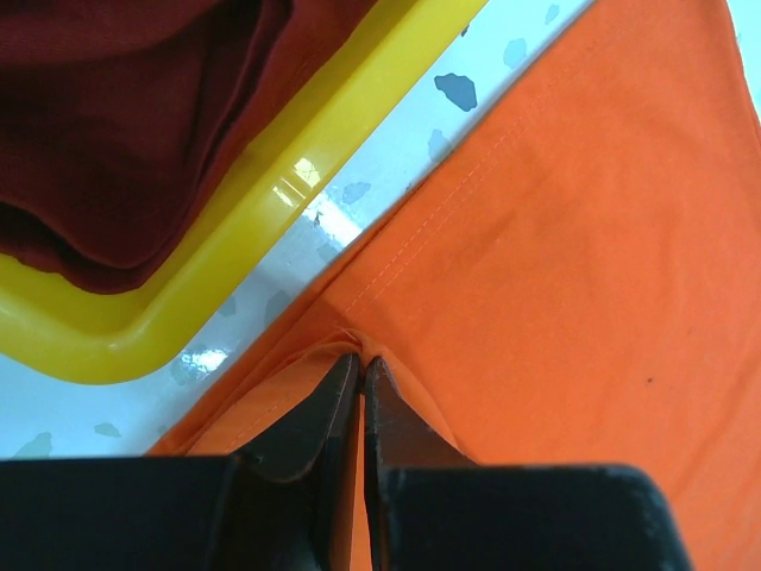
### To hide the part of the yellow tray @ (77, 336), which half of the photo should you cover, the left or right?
left

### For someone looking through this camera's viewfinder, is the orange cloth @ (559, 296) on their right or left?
right

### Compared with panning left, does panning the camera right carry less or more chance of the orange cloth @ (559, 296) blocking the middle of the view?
more

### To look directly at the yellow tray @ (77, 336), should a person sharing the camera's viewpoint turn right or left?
left

